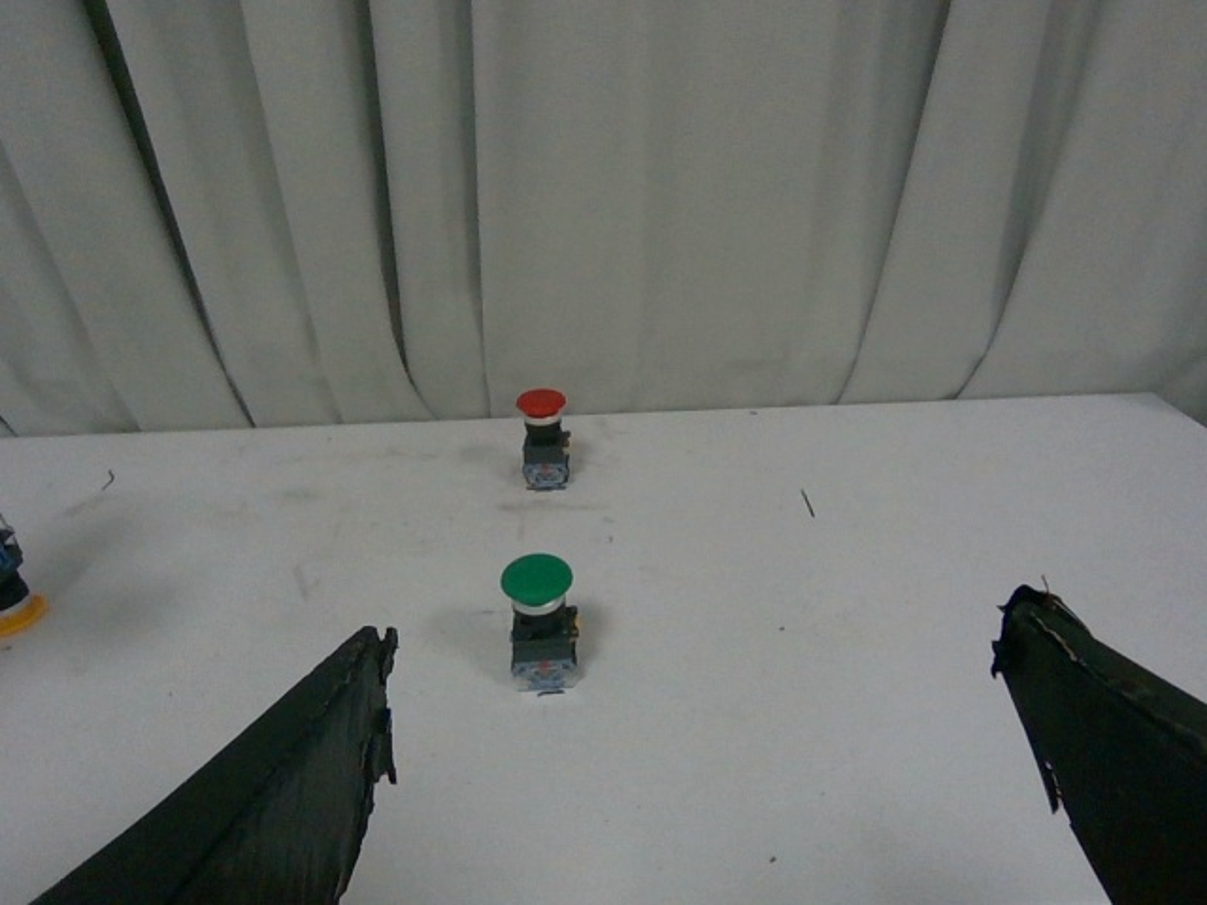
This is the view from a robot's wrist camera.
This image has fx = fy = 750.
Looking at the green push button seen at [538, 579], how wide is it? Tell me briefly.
About 0.036 m.
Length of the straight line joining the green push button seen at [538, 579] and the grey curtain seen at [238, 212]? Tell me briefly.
Straight line: 0.406 m.
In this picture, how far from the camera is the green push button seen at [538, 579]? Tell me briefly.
About 0.401 m from the camera.
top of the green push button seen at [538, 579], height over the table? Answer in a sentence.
It reaches 0.076 m.
